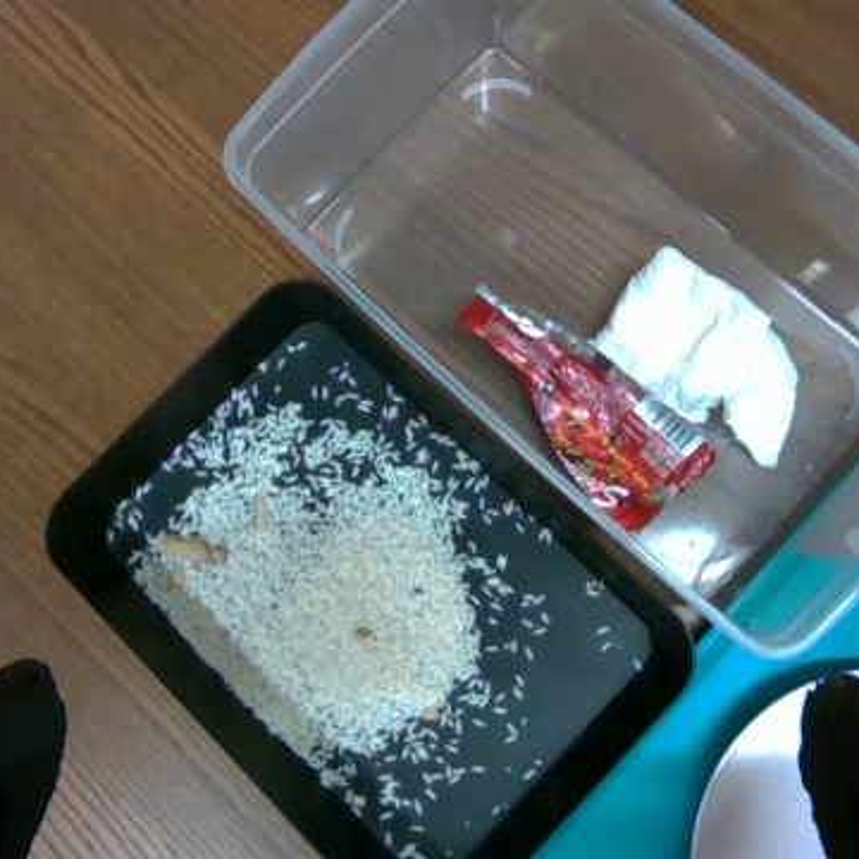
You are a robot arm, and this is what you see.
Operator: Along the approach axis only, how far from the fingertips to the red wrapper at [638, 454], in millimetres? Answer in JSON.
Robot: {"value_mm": 250}
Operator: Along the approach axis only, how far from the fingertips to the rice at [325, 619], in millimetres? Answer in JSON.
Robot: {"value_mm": 243}
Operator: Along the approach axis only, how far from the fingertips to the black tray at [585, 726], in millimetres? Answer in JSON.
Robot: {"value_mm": 208}
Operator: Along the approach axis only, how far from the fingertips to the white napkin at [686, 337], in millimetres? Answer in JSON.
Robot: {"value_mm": 283}
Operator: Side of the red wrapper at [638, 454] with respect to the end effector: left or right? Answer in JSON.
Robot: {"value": "right"}
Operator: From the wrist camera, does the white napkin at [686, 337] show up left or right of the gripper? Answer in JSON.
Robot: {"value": "right"}
